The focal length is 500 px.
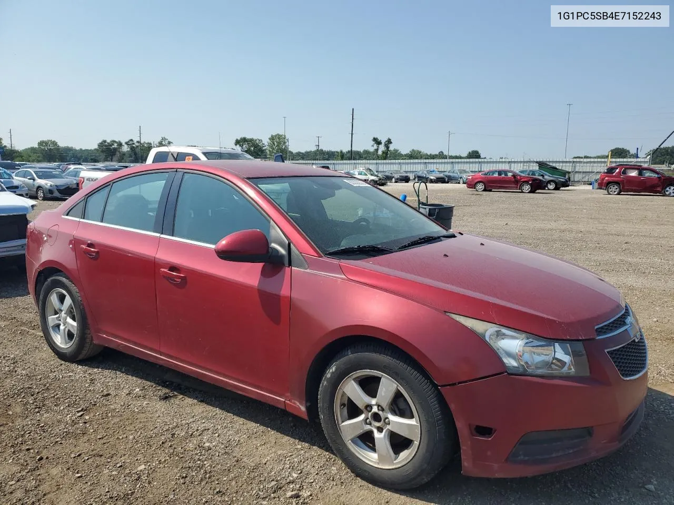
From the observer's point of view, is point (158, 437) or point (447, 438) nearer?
point (447, 438)

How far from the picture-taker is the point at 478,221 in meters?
14.9

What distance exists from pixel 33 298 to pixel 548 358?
4235 millimetres

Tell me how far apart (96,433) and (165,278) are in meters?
1.04

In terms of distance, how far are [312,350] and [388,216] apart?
137 cm

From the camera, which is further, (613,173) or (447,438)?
(613,173)

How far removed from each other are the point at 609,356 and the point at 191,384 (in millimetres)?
2858

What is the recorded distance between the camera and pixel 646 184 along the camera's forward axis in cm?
2642

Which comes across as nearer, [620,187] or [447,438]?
[447,438]

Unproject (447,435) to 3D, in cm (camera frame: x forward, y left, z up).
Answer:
(235, -52, -85)

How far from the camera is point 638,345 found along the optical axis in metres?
2.64

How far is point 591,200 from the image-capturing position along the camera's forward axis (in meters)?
23.4

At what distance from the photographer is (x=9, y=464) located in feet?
9.27

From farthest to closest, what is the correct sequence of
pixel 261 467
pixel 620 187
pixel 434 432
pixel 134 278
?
pixel 620 187, pixel 134 278, pixel 261 467, pixel 434 432

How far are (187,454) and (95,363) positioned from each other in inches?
69.3

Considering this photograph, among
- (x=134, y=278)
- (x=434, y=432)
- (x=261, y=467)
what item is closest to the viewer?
(x=434, y=432)

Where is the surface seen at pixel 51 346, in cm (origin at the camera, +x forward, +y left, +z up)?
(430, 243, -81)

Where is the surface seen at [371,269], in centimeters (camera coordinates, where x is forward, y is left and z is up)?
(264, -18, -9)

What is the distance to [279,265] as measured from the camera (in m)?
2.86

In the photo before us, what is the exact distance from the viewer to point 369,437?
267 centimetres

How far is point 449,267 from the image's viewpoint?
2812 mm

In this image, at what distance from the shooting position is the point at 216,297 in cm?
304

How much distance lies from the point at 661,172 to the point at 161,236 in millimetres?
30141
